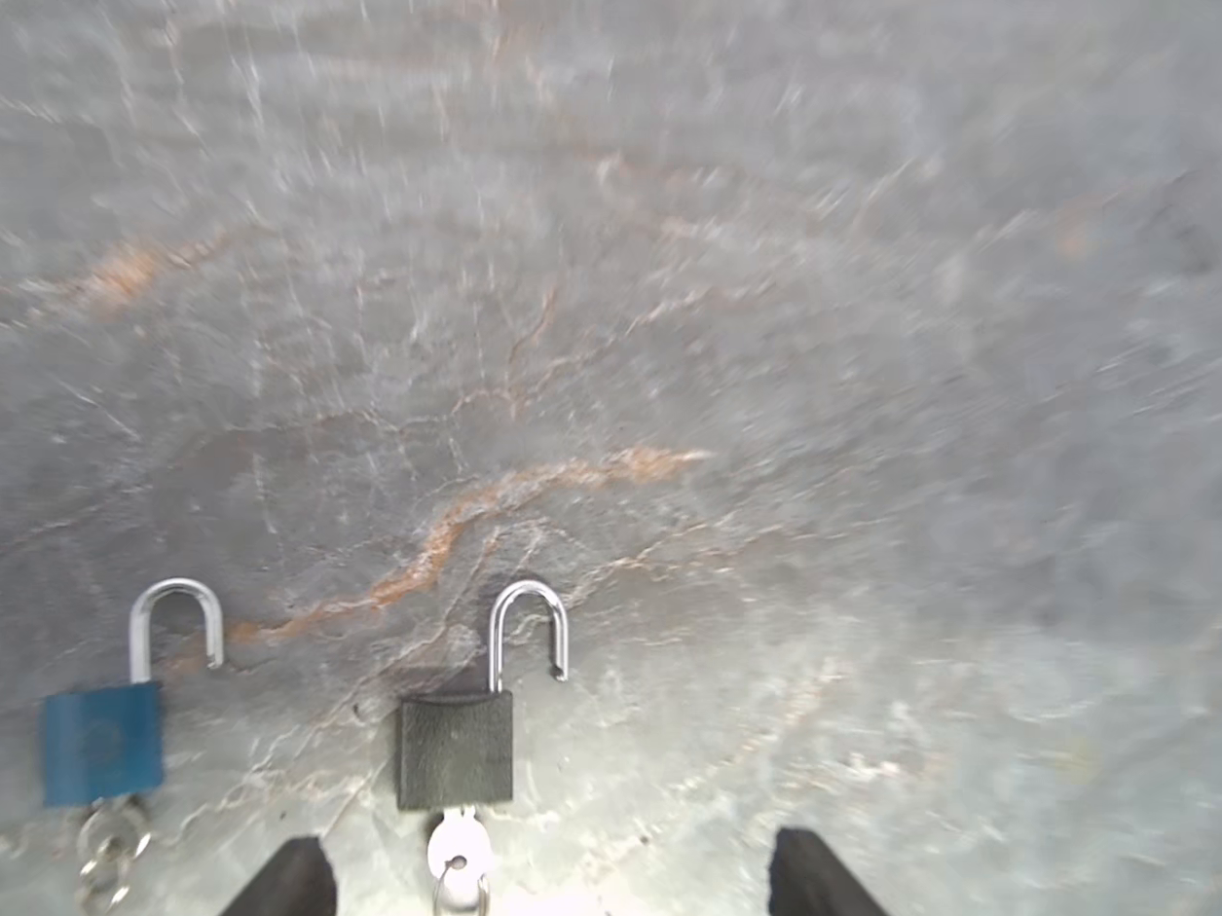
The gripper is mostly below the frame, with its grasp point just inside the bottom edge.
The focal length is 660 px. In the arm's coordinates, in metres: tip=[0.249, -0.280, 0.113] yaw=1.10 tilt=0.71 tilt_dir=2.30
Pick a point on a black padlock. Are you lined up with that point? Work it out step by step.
Black padlock: at (456, 749)
Where the gripper would land, going straight down: (432, 769)
Gap right in the picture ≈ 0.007 m
Gap up in the picture ≈ 0.005 m
Picture right, in the arm's axes = (cos(yaw), sin(yaw)) = (cos(1.10), sin(1.10)) = (0.454, 0.891)
Picture up, in the arm's axes = (-sin(yaw), cos(yaw)) = (-0.891, 0.454)
Move = gap right * picture right + gap up * picture up = 0.007 * (0.454, 0.891) + 0.005 * (-0.891, 0.454) = (-0.001, 0.009) m
New position = tip + move = (0.249, -0.280) + (-0.001, 0.009) = (0.248, -0.271) m
Distance to move = sqrt((-0.001)^2 + 0.009^2) = 0.009 m
Lined up (within 0.02 m)? 0.009 < 0.02, so yes
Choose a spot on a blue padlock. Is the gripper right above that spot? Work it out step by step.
Blue padlock: at (103, 747)
Where the gripper would land, going straight down: (432, 769)
Gap right in the picture ≈ -0.080 m
Gap up in the picture ≈ 0.009 m
Picture right, in the arm's axes = (cos(yaw), sin(yaw)) = (cos(1.10), sin(1.10)) = (0.454, 0.891)
Picture up, in the arm's axes = (-sin(yaw), cos(yaw)) = (-0.891, 0.454)
Move = gap right * picture right + gap up * picture up = -0.080 * (0.454, 0.891) + 0.009 * (-0.891, 0.454) = (-0.044, -0.067) m
New position = tip + move = (0.249, -0.280) + (-0.044, -0.067) = (0.205, -0.347) m
Distance to move = sqrt((-0.044)^2 + (-0.067)^2) = 0.080 m
Lined up (within 0.02 m)? 0.080 >= 0.02, so no
